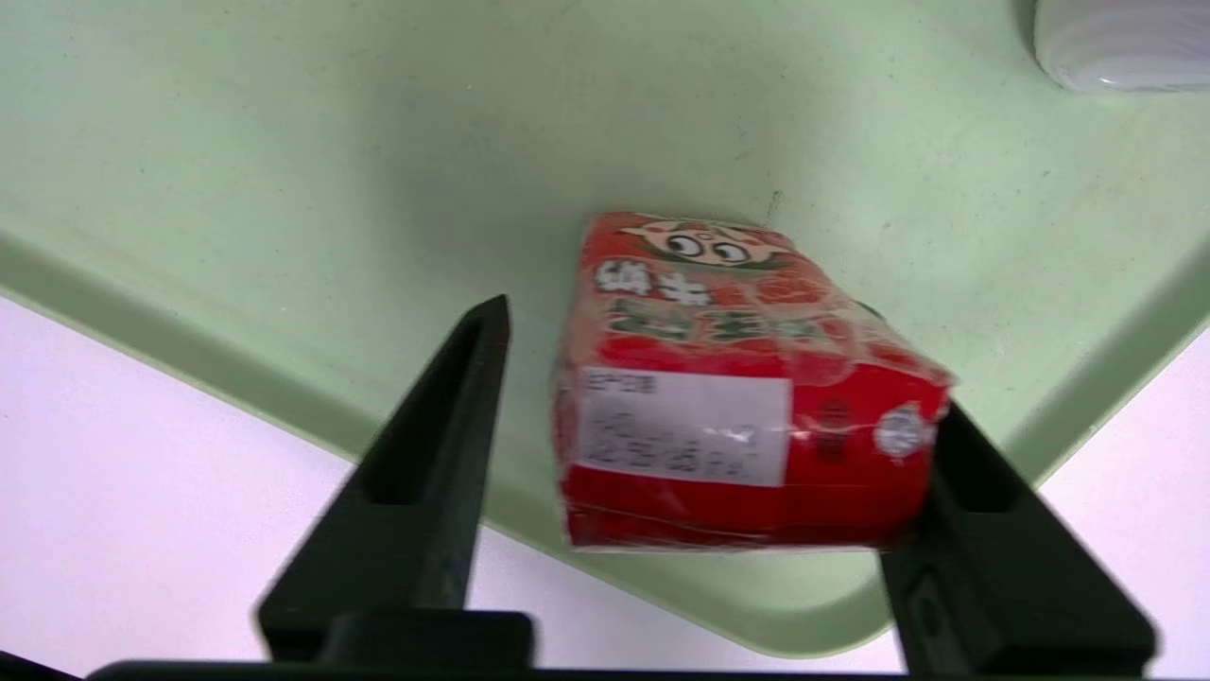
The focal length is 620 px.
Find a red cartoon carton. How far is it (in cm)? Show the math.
Position in the image: (750, 403)
Edge pixels: (557, 378), (947, 388)
Span in the image = sqrt((947 - 557)**2 + (388 - 378)**2) = 390 px
Physical span ~ 4.7 cm
Distance from the camera = focal length * physical span / span in the image = 620 * 4.7 / 390 = 7.5 cm
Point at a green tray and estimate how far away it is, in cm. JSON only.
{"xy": [300, 171], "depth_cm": 14.7}
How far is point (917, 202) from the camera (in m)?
0.153
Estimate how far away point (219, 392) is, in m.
0.158
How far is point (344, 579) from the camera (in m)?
0.067
